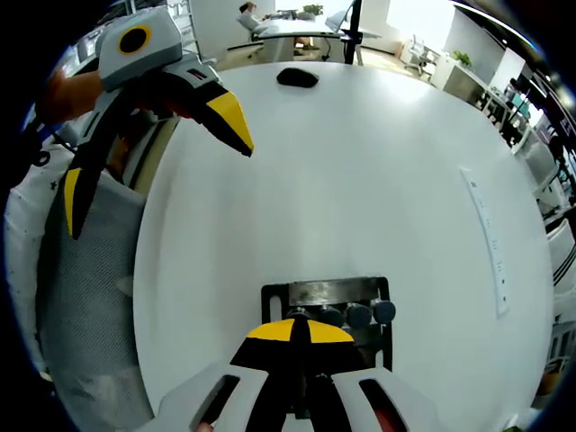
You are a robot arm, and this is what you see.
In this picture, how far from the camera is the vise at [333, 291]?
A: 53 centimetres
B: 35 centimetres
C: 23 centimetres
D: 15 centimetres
D
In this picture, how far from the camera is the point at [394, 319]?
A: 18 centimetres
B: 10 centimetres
A
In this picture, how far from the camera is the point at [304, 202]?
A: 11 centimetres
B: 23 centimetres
B
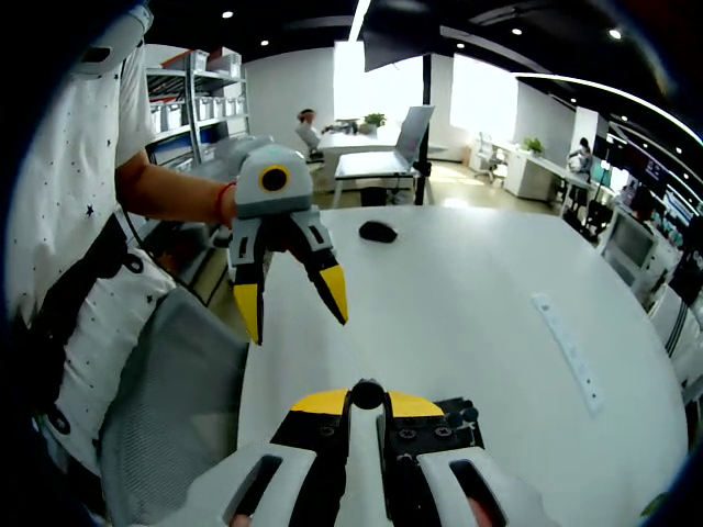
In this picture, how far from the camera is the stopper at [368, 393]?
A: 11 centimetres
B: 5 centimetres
A
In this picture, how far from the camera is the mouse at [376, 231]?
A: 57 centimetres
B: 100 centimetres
A
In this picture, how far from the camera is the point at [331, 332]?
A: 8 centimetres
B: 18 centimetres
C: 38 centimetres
C
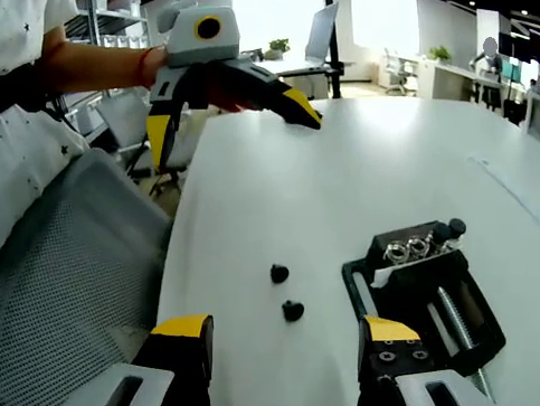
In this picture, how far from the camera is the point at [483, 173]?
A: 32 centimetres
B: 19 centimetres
A
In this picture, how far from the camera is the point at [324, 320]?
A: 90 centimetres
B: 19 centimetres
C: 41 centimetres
B
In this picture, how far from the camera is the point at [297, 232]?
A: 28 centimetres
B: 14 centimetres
A
